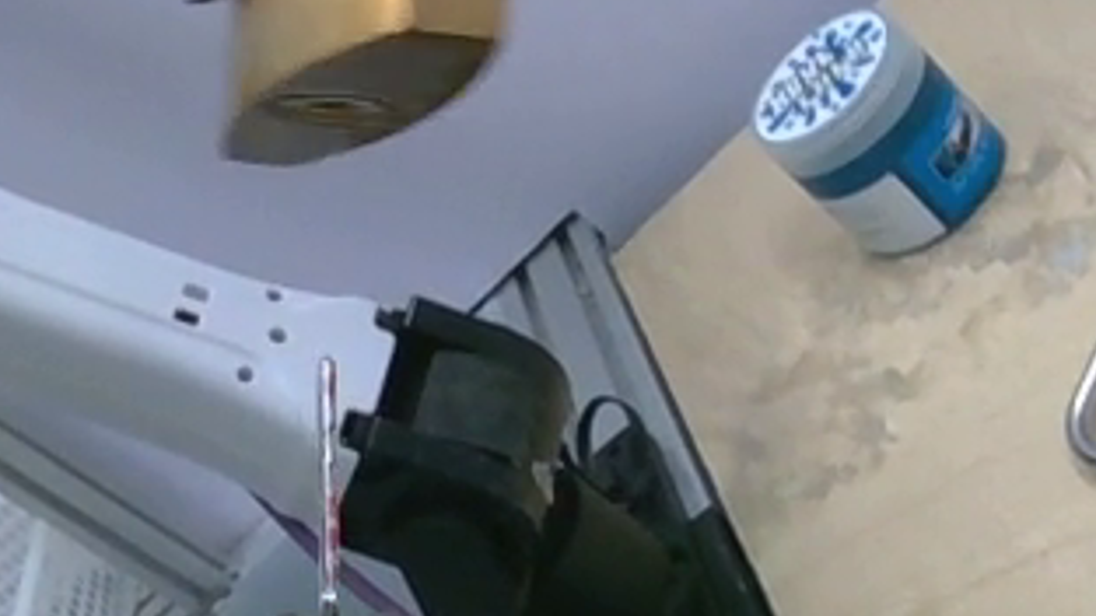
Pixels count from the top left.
Q: Suppose you trimmed away the left half of the picture. Would most of the small blue-white jar at (877, 131) remain?
A: yes
Q: To keep a napkin apart from the small blue-white jar at (877, 131), which side of the photo, left or right, should it be placed on?
A: left
